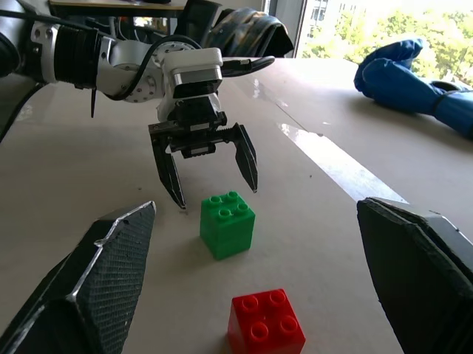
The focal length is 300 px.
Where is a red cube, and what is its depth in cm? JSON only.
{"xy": [263, 324], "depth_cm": 15.2}
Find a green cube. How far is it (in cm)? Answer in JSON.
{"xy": [227, 217], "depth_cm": 21.4}
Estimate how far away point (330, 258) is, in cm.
24.4
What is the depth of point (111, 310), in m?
0.068
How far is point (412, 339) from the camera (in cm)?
6.9
